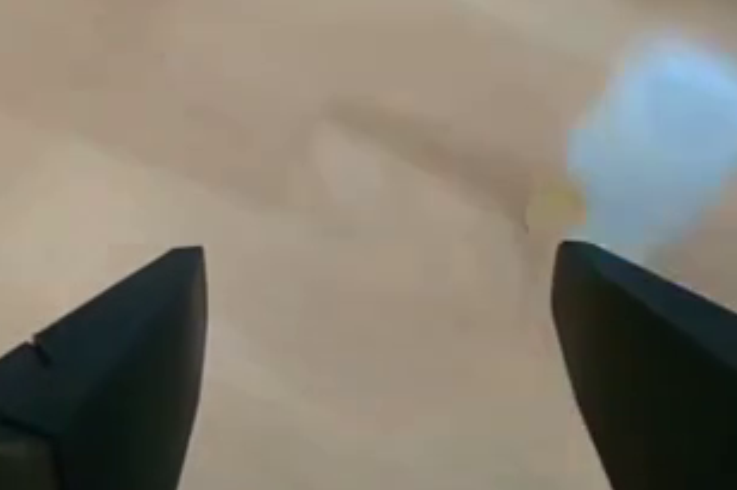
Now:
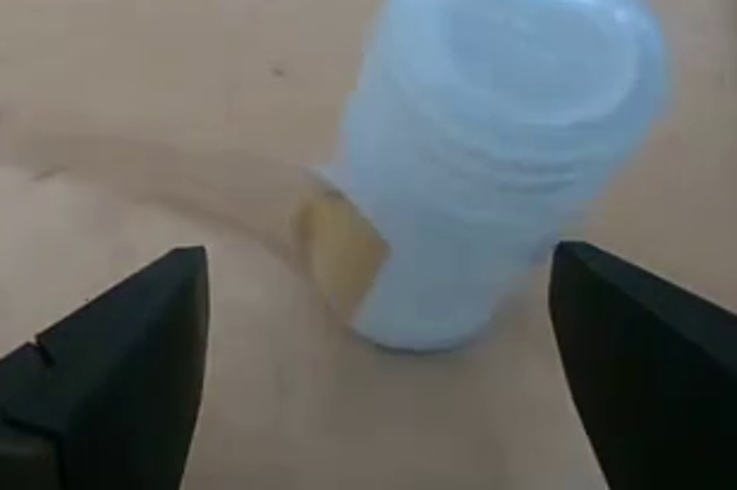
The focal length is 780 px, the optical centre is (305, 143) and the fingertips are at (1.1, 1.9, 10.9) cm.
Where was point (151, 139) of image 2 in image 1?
[424, 129]
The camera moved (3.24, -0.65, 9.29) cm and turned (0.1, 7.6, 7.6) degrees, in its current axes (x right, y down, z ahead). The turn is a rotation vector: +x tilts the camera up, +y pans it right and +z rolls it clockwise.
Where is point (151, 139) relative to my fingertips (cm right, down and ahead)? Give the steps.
Match in image 1: (424, 129)
Lens distortion: small
With the camera's turn undone = (424, 129) rotated by (-0.1, -7.6, -7.6) degrees = (317, 122)
Parallax in x = 317 - 151 = 166 px
Pixels from centre = 317 - 305 = 12 px
Depth = (focal length · move right - pixels from centre · move ahead) / parallax = (780 · 3.24 - 12 · 9.29) / 166 = (2527.2 - 111.48) / 166 = 2415.72 / 166 = 14.6 cm
Right of the camera = (x - centre x) · depth / focal length = (151 - 305) · 14.6 / 780 = -2.9 cm
Down from the camera = (y - centre y) · depth / focal length = (139 - 143) · 14.6 / 780 = -0.1 cm
Offset = (right, down, depth) - fingertips = (-2.9, -0.1, 14.6) - (1.1, 1.9, 10.9) = (-4.0, -2.0, 3.7) cm
Between the fingers? no
